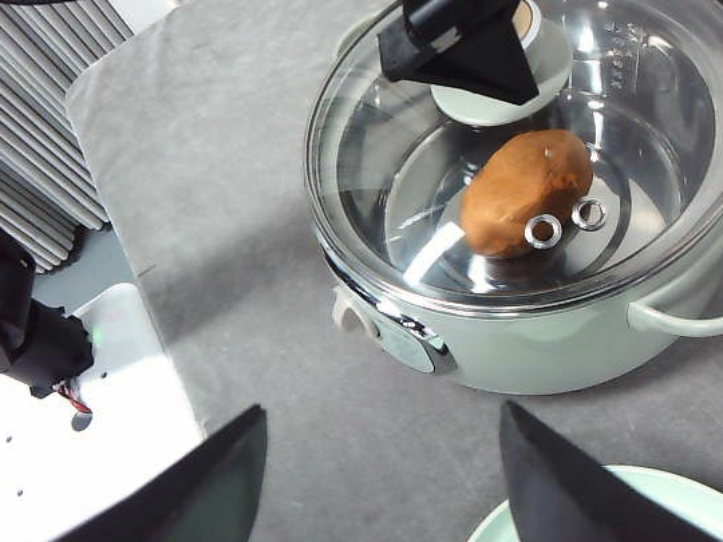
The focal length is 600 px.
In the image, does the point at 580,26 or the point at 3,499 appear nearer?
the point at 580,26

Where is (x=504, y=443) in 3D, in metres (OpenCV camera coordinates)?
(0.027, 0.033, 0.116)

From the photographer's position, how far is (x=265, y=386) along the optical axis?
1.497ft

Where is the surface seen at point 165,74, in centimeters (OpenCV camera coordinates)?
(-21.6, -21.7, 68.0)

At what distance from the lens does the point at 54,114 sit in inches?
55.68

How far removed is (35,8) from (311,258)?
113.1 cm

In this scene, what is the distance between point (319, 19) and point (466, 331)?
0.461 metres

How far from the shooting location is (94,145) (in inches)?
25.98

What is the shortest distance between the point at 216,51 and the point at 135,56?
11.0 cm

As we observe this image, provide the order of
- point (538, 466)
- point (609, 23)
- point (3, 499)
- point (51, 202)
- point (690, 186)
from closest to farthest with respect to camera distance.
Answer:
point (538, 466) < point (690, 186) < point (609, 23) < point (3, 499) < point (51, 202)

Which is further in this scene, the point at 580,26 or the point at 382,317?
the point at 580,26

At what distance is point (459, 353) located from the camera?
1.056 feet

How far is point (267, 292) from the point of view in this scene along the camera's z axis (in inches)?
19.59

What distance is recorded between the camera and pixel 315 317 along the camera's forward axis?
47.1 cm

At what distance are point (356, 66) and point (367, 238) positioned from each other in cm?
12.0

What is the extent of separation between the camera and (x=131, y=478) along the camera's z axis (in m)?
0.456

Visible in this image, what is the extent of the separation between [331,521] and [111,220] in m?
0.367

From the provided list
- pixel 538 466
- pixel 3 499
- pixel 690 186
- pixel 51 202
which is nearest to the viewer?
pixel 538 466

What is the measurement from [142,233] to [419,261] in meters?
0.292

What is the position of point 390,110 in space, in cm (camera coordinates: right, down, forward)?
(2.0, -10.9, 41.2)

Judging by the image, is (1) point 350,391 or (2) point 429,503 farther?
(1) point 350,391

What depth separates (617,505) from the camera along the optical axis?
0.273 ft

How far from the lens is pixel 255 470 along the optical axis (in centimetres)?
11.3
